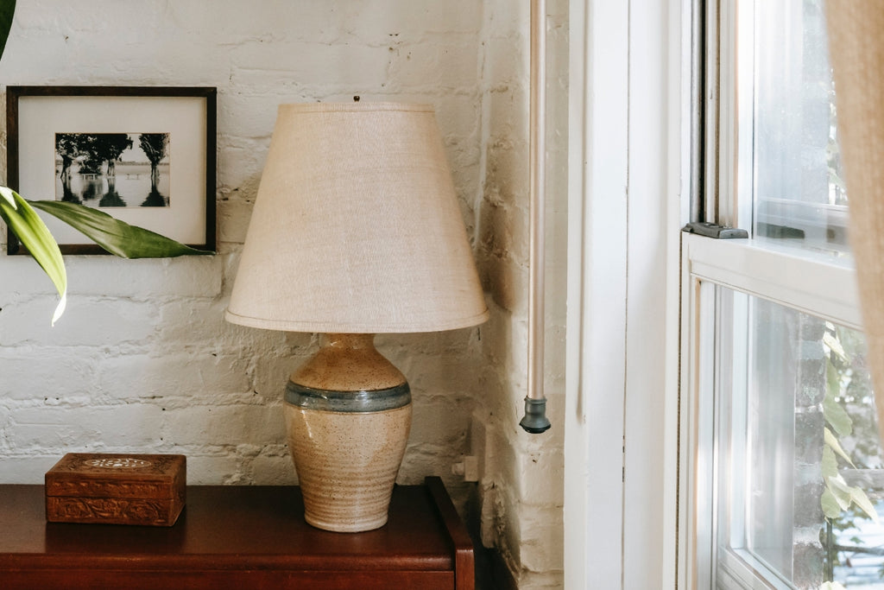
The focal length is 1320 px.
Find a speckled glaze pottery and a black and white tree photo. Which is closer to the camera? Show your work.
Speckled glaze pottery: pixel (346, 432), depth ≈ 161.8 cm
Black and white tree photo: pixel (113, 169), depth ≈ 184.0 cm
Comparison: 161.8 < 184.0
Closer: speckled glaze pottery
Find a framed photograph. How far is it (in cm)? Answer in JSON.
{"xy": [116, 156], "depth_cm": 183.8}
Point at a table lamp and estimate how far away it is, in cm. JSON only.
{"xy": [353, 287], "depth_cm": 154.5}
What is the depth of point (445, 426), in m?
1.929
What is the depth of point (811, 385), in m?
1.251
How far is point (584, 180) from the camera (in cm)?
150.6
